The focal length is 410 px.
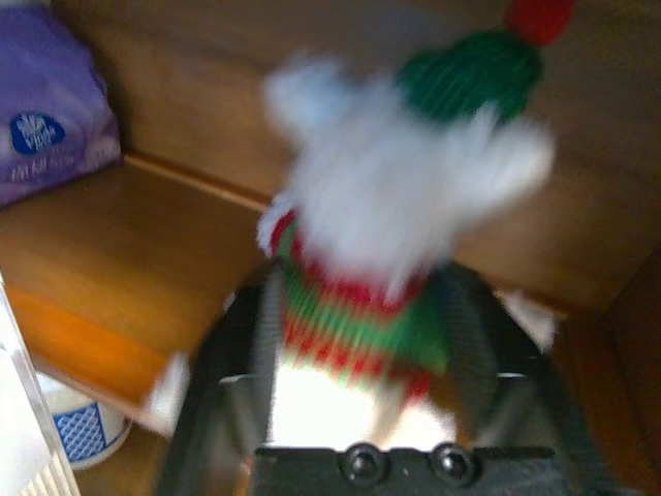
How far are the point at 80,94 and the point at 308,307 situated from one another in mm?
244

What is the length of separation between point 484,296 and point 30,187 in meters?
0.27

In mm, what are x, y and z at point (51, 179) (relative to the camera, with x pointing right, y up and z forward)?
(-174, 43, 257)

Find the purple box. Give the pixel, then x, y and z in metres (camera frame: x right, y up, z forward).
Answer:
(48, 125), at (-0.167, 0.073, 0.244)

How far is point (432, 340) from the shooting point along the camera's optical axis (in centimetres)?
11.0

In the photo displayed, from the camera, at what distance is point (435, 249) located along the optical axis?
0.10 meters

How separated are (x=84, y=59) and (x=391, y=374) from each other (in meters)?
0.28

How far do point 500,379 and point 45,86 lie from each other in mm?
290

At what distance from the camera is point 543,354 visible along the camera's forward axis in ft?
0.25

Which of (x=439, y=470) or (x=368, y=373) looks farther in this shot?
(x=368, y=373)

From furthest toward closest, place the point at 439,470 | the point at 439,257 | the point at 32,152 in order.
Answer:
the point at 32,152 > the point at 439,257 > the point at 439,470

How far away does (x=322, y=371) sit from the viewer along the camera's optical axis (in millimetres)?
111

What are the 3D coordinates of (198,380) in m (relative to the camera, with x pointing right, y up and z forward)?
(-0.023, -0.024, 0.073)

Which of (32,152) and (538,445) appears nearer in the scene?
(538,445)

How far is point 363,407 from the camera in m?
0.11

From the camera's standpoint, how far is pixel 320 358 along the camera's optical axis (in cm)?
11.1

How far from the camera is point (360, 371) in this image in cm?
11.1

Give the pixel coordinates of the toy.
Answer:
(403, 207)

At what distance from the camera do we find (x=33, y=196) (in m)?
0.25
